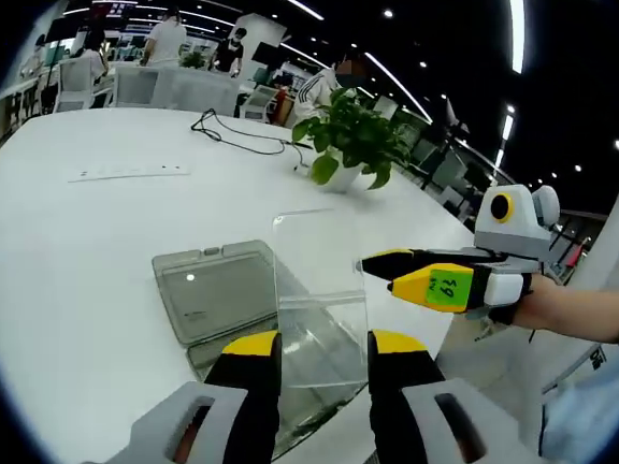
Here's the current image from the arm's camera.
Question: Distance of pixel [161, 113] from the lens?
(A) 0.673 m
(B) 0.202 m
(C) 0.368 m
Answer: (A)

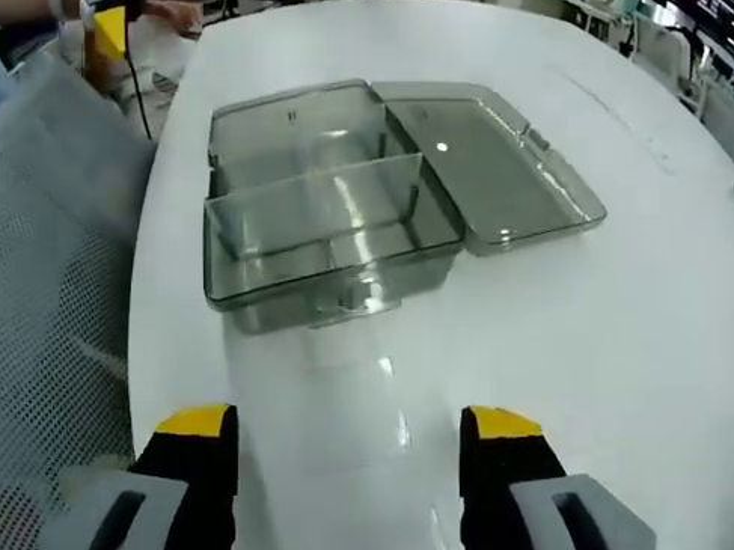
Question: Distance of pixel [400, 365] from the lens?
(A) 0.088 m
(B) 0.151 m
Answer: (B)

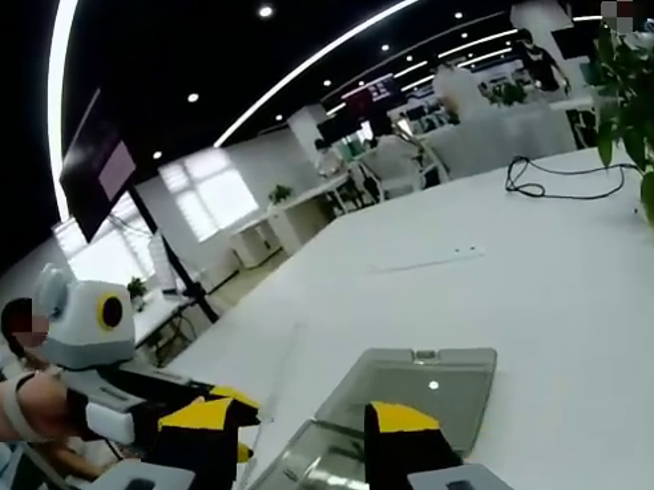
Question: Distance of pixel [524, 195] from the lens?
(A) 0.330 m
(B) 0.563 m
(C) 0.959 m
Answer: (B)

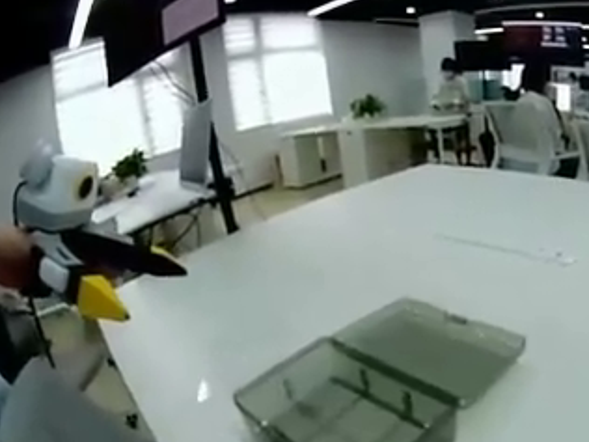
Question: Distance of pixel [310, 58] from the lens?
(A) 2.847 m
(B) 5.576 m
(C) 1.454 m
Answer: (B)

